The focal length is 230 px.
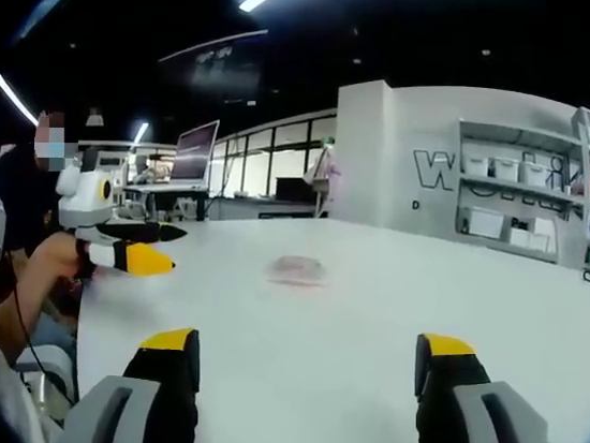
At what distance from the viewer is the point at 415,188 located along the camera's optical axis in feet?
8.724

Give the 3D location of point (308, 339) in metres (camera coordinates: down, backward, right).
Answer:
(0.106, -0.184, 0.012)

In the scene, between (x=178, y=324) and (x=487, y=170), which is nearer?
(x=178, y=324)

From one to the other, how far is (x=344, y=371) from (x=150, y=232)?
12.31 inches

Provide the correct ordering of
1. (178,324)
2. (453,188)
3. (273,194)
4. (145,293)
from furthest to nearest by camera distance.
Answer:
(273,194)
(453,188)
(145,293)
(178,324)

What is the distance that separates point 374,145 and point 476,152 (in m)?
1.370

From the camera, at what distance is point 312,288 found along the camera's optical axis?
0.308 m

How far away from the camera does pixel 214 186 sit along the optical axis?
529.3 cm

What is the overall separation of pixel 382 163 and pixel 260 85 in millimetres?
2396

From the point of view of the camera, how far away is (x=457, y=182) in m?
1.752

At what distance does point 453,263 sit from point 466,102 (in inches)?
114.79

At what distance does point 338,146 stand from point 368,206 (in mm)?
1000

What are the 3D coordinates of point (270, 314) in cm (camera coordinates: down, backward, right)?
(9.9, -22.6, -2.6)

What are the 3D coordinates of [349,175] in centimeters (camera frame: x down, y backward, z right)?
(-63.9, -302.3, 74.1)

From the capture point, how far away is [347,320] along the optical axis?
0.222 metres

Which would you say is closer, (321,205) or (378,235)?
(378,235)

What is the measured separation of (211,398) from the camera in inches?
4.04

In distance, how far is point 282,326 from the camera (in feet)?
0.671

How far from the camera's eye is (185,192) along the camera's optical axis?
745 millimetres

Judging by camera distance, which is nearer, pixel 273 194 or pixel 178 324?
pixel 178 324

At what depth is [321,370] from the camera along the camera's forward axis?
0.143 meters

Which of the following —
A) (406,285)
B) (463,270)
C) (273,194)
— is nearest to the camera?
(406,285)

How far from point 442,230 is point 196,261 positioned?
113.01 inches
